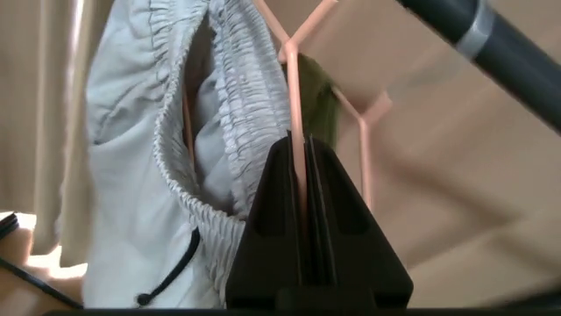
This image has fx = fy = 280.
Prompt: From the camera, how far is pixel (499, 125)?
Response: Somewhere near 30.3 cm.

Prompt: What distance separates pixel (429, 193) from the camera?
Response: Depth: 38.7 cm.

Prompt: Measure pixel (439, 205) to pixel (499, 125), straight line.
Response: Close to 14.2 cm.

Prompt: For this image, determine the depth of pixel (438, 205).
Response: 40.0 cm, roughly.

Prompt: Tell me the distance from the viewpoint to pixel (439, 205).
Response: Pixel (439, 205) sits about 39.9 cm away.

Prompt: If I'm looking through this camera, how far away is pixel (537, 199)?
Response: The depth is 36.0 cm.

